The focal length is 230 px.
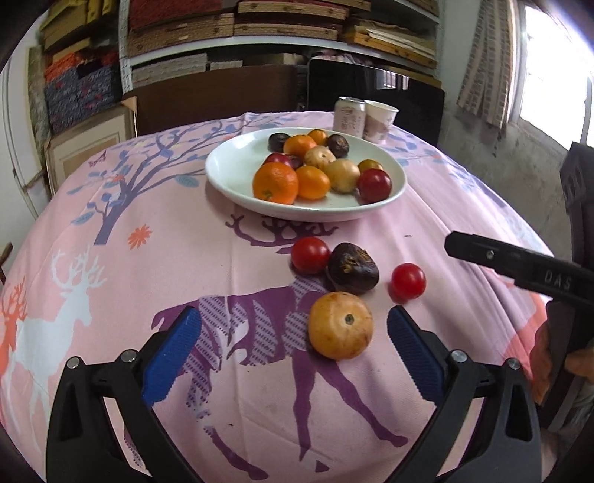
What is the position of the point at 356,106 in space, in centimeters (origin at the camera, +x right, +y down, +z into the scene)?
(12.2, -26.9, 37.2)

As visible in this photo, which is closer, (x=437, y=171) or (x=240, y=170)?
(x=240, y=170)

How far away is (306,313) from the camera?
0.16m

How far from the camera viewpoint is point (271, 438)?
9.7cm

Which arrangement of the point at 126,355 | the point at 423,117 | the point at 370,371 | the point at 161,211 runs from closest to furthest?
the point at 126,355, the point at 370,371, the point at 161,211, the point at 423,117

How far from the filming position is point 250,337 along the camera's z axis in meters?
0.14

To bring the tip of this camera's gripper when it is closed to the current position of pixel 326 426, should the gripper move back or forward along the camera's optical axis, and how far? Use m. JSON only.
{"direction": "back", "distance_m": 0.027}

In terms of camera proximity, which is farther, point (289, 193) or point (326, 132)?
point (326, 132)

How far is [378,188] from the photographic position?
0.742ft

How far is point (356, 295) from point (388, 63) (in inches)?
60.77

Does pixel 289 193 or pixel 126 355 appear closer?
pixel 126 355

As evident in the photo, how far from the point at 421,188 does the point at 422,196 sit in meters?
0.03

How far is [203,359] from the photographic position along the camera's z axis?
13.0 cm

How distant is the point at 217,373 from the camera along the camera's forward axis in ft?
0.41

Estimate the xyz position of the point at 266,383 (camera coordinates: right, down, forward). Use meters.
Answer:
(-0.017, 0.086, 0.123)

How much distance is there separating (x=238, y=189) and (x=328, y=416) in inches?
9.36

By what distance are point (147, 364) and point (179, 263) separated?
0.14 meters

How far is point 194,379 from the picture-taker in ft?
0.39

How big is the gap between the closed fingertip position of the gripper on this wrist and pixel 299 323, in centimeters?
3.3

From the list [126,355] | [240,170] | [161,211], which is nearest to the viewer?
[126,355]

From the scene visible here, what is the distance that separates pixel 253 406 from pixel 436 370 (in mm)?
104

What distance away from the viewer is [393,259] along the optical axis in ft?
0.66

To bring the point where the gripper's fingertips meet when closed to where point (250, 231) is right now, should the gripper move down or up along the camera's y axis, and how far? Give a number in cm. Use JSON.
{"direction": "up", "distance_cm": 4.8}

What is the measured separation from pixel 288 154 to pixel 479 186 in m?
0.37

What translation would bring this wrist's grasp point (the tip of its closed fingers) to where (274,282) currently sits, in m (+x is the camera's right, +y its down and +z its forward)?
(-0.015, -0.005, 0.048)

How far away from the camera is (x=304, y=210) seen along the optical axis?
0.19 metres

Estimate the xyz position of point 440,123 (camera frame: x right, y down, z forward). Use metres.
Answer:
(1.007, -0.834, 1.162)
